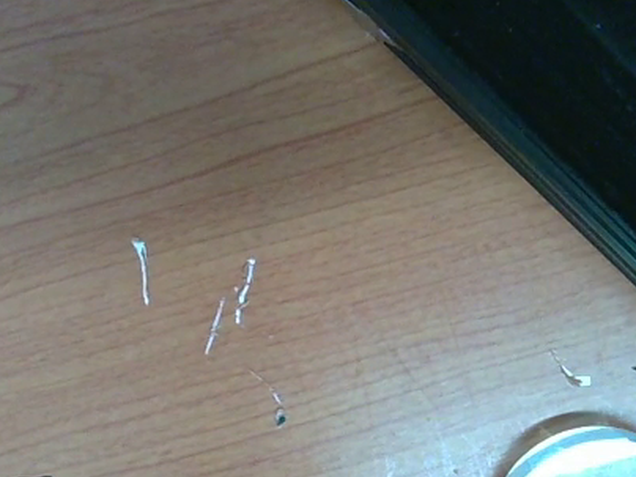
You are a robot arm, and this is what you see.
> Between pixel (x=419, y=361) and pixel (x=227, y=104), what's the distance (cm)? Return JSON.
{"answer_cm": 9.1}
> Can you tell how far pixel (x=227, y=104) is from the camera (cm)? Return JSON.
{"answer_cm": 17.3}
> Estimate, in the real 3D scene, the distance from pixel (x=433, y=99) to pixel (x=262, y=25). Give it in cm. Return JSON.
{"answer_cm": 5.0}
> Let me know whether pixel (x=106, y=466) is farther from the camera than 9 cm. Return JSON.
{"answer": true}
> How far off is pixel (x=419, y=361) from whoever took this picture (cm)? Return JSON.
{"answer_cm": 17.8}
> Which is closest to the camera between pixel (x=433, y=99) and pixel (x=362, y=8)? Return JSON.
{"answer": "pixel (x=362, y=8)"}
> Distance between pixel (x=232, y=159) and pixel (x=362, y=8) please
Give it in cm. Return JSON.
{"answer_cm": 5.5}
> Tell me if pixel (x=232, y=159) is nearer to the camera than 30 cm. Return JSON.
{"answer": true}
